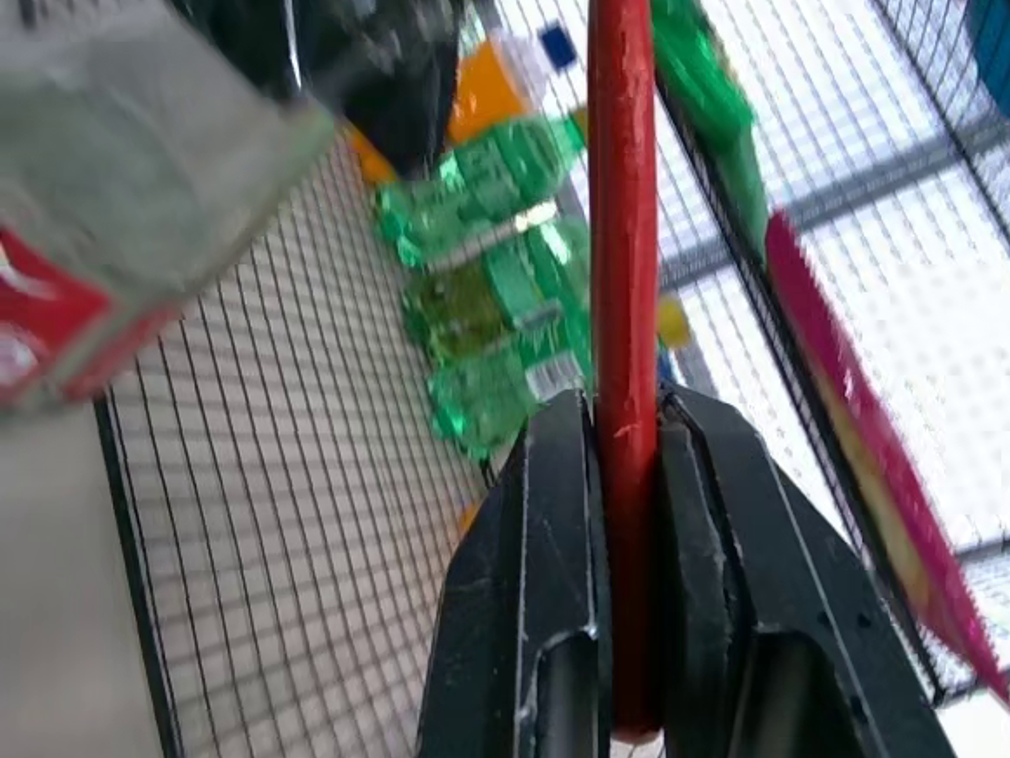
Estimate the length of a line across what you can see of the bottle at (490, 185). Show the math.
Real span ≈ 5.5 cm
Endpoints: (468, 144), (507, 218)
Span in pixels = √((507 - 468)² + (218 - 144)²) = 84 px
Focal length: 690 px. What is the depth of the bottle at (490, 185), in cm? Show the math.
Distance = focal length · real span / span in pixels = 690 · 5.5 / 84 = 45.2 cm
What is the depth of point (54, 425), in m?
0.212
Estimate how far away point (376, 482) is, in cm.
35.6
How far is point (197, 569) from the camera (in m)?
0.237
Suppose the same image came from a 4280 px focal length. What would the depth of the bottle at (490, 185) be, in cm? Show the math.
Distance = focal length · real span / span in pixels = 4280 · 5.5 / 84 = 280.2 cm
